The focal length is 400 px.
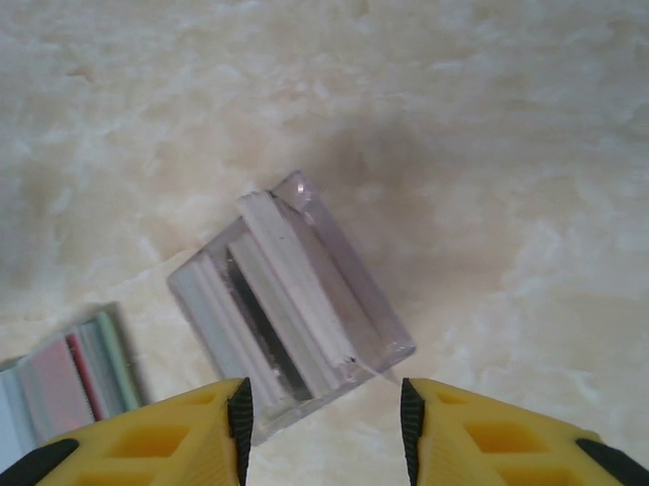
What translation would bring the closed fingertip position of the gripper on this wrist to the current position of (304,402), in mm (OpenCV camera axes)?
(-10, 39, 98)

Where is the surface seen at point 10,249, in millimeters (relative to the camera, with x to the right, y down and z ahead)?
(-247, 2, 310)

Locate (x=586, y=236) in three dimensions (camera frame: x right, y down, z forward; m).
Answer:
(0.147, -0.006, 0.221)

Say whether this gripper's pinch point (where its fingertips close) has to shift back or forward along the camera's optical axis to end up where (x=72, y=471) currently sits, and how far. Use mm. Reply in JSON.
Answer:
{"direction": "back", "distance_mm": 37}

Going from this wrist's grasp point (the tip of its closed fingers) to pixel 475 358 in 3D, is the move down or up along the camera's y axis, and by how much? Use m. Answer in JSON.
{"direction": "down", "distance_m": 0.028}

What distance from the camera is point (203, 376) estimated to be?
0.260 meters

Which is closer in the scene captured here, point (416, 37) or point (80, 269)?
point (416, 37)

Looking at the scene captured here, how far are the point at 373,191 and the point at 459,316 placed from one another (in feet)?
0.299

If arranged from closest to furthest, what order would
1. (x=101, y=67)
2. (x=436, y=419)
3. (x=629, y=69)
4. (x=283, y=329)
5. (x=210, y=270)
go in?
(x=436, y=419) < (x=283, y=329) < (x=210, y=270) < (x=629, y=69) < (x=101, y=67)

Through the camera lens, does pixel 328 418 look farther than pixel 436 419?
Yes

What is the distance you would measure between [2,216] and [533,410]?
40.2cm

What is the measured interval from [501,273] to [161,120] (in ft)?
0.840

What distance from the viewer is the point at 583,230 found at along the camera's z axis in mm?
222

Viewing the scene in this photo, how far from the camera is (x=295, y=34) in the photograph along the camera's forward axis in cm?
27.9

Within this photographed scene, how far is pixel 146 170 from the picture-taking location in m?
0.291

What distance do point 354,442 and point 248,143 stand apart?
20.4 cm

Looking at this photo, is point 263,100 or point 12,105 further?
point 12,105

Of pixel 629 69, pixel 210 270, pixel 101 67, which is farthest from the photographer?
pixel 101 67

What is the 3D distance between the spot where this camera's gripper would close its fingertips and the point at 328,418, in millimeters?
160

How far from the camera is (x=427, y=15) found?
25.9cm

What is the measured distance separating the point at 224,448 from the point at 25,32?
415mm

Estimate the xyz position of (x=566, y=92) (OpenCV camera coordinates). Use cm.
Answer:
(14.3, -9.2, 23.4)

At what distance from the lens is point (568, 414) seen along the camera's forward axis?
21.1 cm

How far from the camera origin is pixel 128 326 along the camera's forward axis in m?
0.277

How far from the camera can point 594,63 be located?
23.2 cm

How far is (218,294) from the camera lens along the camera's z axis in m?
0.204

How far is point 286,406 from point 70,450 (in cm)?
15.2
